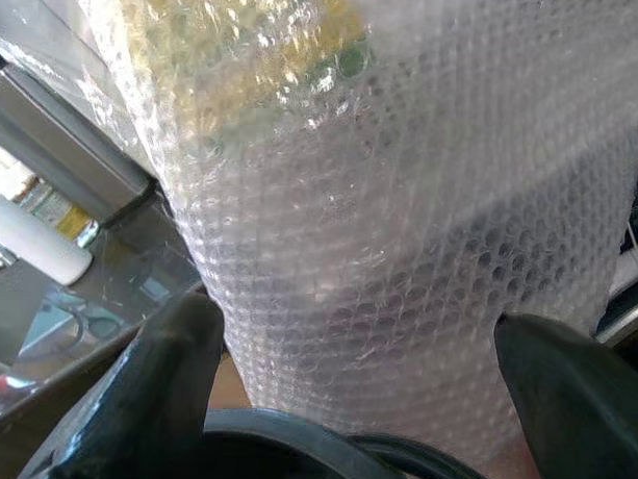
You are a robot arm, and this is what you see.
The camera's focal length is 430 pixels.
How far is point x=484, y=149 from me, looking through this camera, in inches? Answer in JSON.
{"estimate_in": 5.6}
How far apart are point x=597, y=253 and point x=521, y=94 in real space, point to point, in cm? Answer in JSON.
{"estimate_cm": 7.8}
